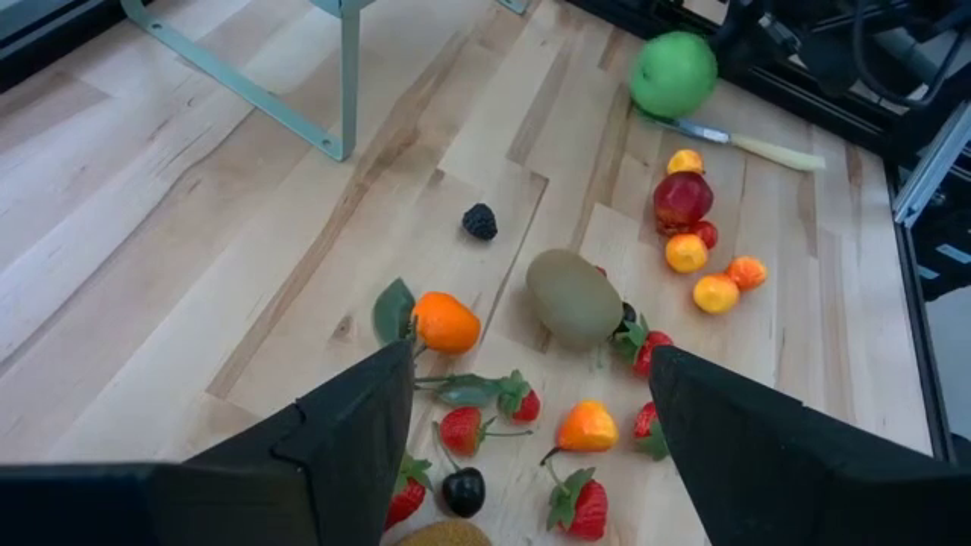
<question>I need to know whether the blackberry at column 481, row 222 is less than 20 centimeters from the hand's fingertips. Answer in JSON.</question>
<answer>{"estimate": false}</answer>
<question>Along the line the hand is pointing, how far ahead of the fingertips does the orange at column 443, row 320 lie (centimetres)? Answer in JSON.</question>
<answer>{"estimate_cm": 16.4}</answer>
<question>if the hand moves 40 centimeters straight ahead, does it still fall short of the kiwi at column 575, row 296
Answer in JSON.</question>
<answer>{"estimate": false}</answer>
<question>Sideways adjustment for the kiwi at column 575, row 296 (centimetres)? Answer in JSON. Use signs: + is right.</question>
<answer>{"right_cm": 4.5}</answer>
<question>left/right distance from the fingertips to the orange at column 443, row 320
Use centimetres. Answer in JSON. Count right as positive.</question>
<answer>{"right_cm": -3.7}</answer>
